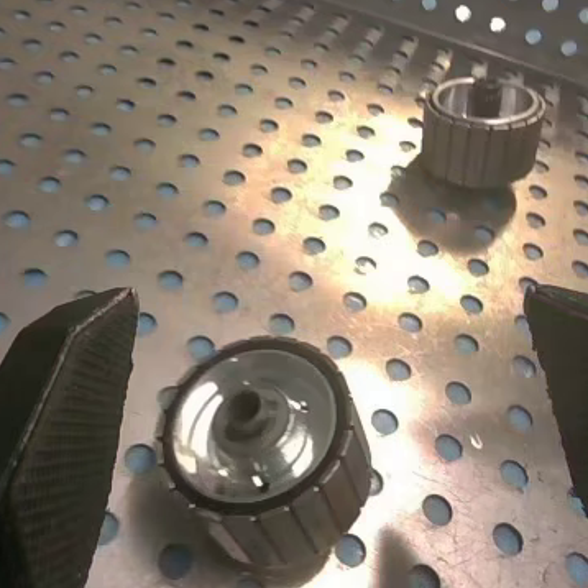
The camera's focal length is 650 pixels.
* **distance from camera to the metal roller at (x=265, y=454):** 11.0 centimeters
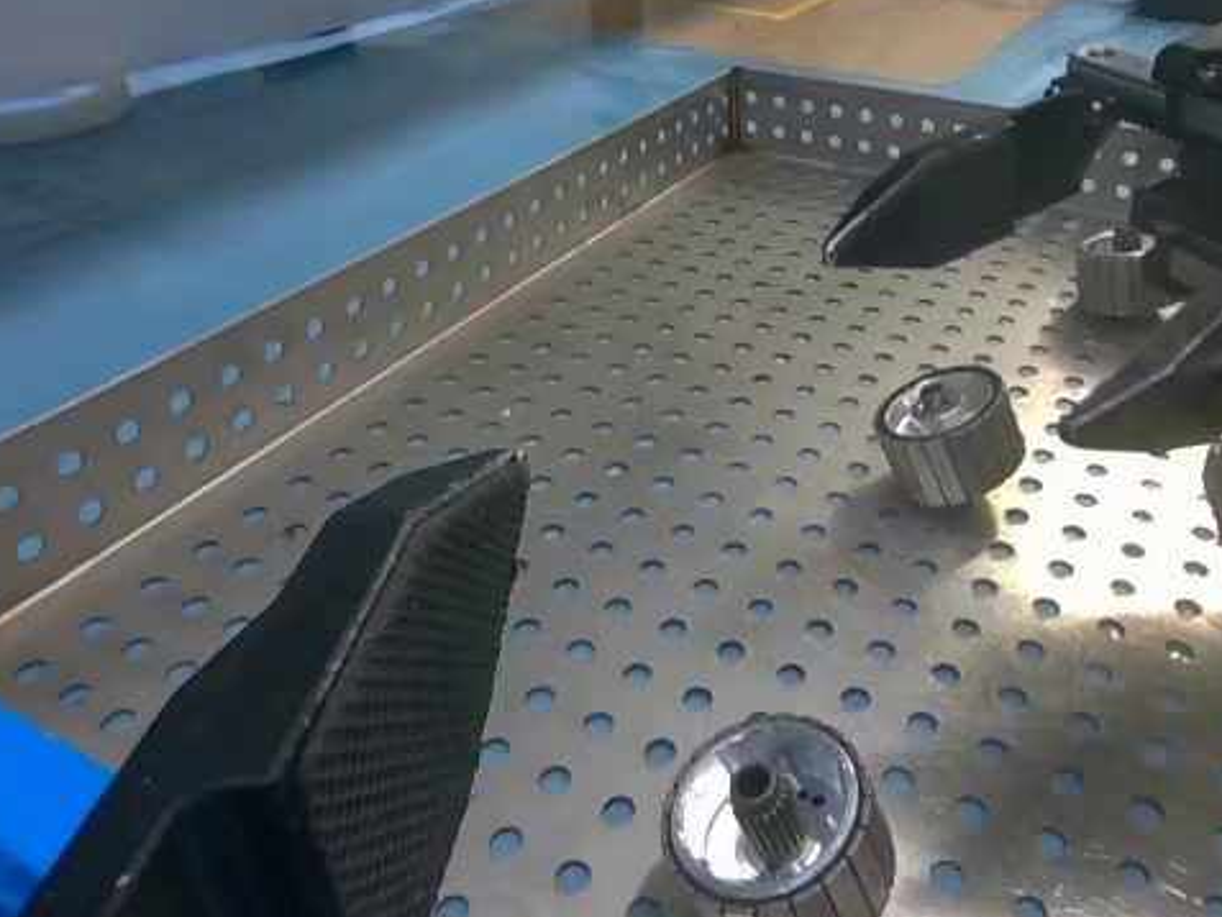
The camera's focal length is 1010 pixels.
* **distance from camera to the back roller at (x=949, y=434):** 25.4 centimeters
